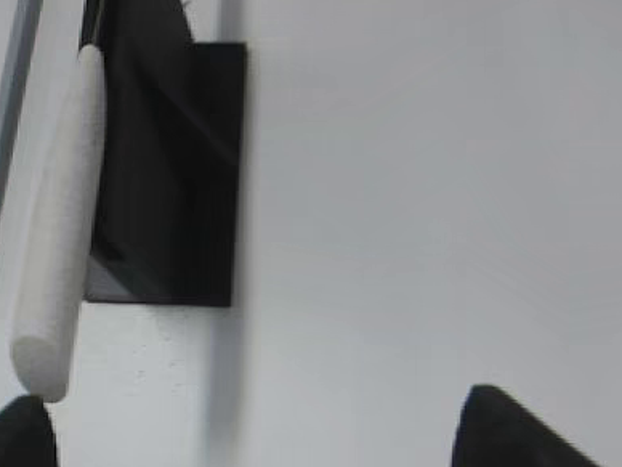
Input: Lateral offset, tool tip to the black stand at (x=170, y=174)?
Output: left: 3.8 cm
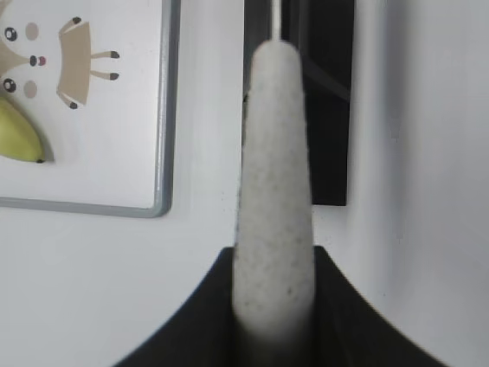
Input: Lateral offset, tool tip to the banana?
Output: left: 18.1 cm
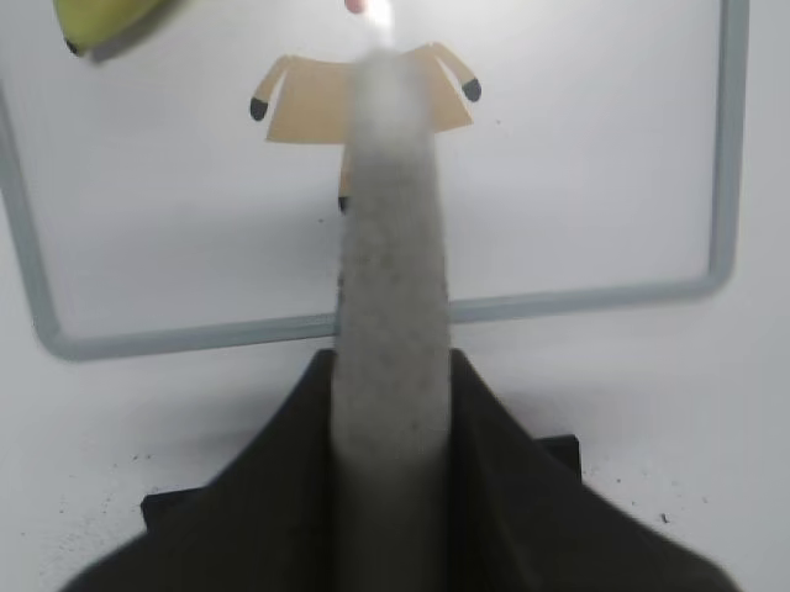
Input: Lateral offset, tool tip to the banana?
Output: left: 7.5 cm
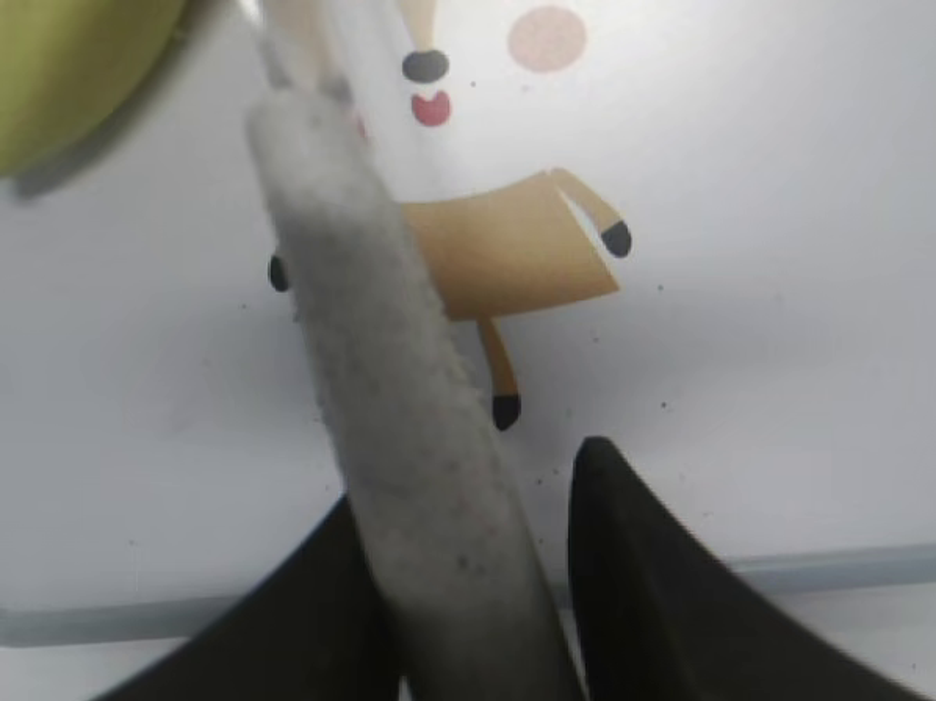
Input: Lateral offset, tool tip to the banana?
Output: left: 6.3 cm
